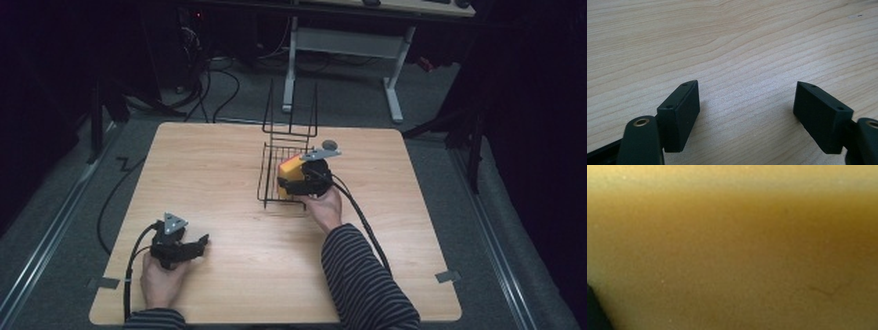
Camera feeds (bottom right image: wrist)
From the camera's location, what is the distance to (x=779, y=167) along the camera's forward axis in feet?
0.131

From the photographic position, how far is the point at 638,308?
0.065 m

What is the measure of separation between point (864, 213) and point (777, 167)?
0.012m

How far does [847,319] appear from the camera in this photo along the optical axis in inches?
2.47

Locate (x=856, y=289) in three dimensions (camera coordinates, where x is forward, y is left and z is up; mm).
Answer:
(55, -19, -7)

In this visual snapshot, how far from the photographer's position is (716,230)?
0.149ft

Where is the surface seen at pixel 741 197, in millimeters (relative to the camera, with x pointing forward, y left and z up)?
(41, -1, 6)

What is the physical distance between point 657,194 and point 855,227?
0.081 feet

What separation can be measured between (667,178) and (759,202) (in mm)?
11

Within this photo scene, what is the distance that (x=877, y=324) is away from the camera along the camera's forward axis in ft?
0.210

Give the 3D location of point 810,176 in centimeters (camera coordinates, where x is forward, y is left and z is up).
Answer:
(3.9, -0.9, 0.8)

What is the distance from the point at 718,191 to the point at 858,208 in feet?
0.054

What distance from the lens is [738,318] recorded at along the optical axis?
64mm

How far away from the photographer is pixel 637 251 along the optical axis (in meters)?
0.050

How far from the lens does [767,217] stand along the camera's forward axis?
43 mm

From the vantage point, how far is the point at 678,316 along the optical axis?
0.066m

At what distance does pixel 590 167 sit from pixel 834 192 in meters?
0.029
